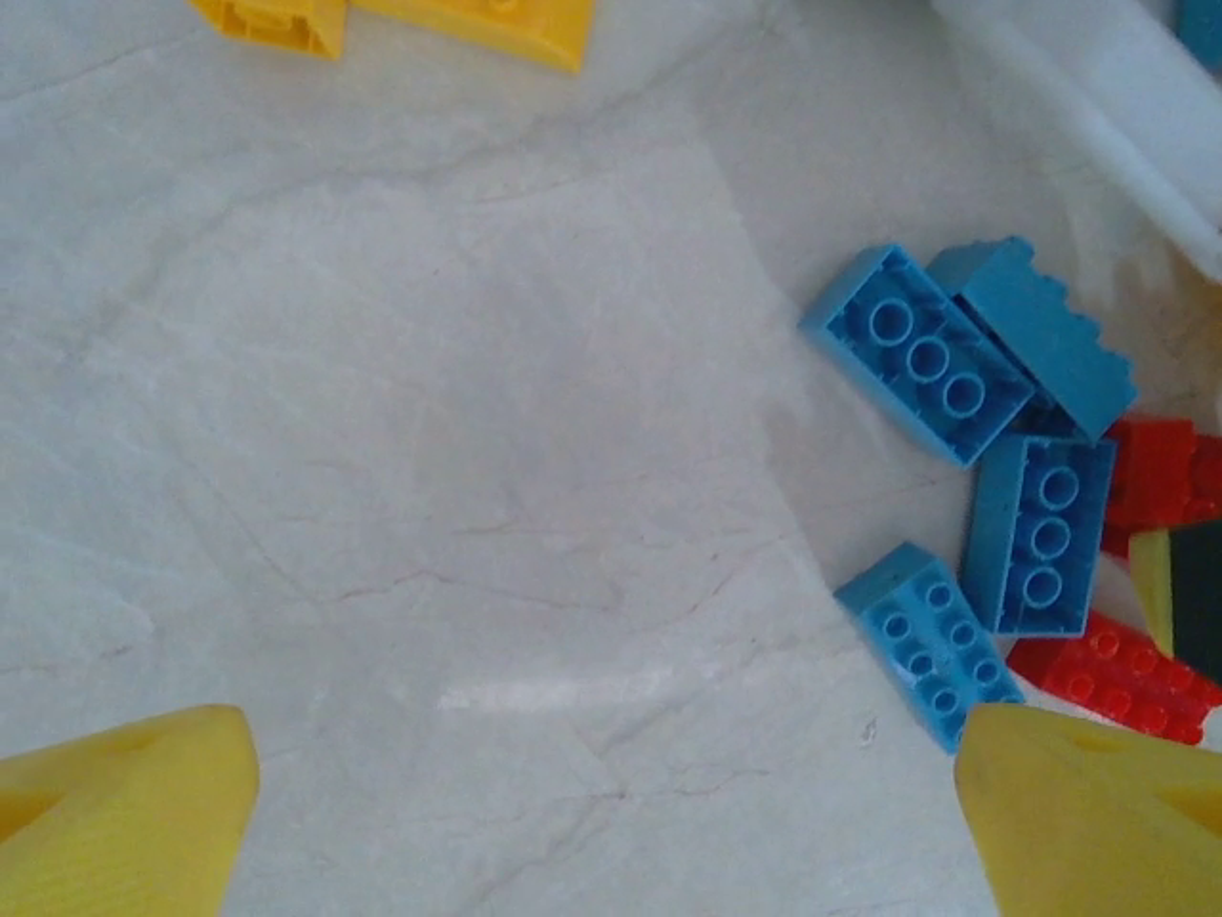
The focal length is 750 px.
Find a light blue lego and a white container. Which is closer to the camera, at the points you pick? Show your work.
Light blue lego: pixel (909, 610), depth: about 23.3 cm
White container: pixel (1131, 96), depth: about 19.6 cm
Depths: 19.6 < 23.3
Answer: white container
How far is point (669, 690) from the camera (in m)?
0.250
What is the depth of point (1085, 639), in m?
0.241
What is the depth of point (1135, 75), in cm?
19.3
